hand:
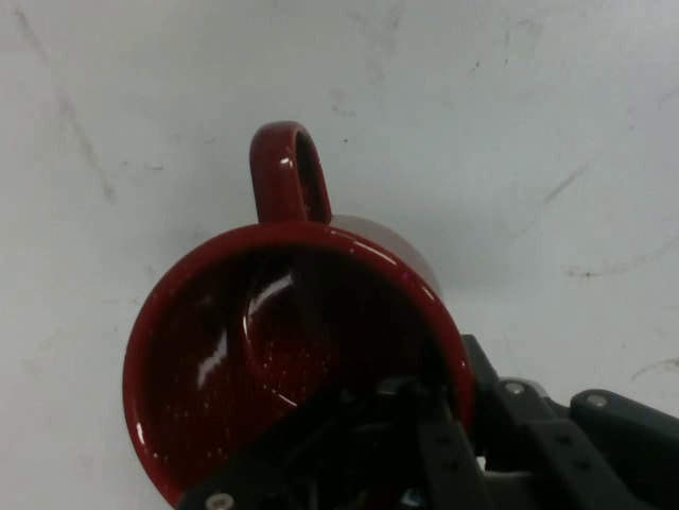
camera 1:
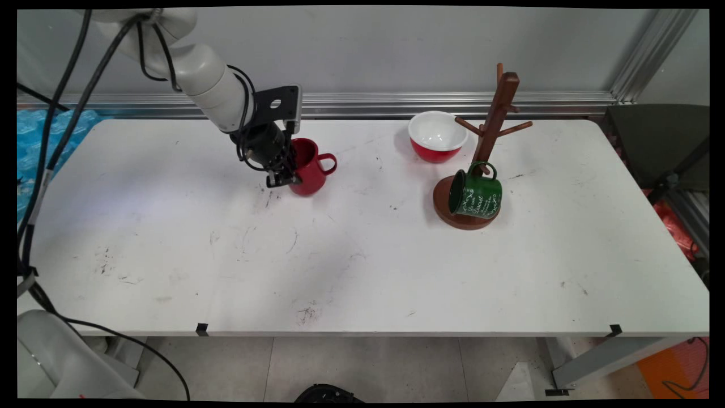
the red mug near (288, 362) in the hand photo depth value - 21.7cm
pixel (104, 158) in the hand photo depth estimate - 30.2cm
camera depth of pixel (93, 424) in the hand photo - 29.8cm
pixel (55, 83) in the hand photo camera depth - 30.9cm
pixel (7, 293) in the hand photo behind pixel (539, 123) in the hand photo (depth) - 5.1cm
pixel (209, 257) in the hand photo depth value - 15.6cm
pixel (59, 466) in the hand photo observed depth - 30.1cm
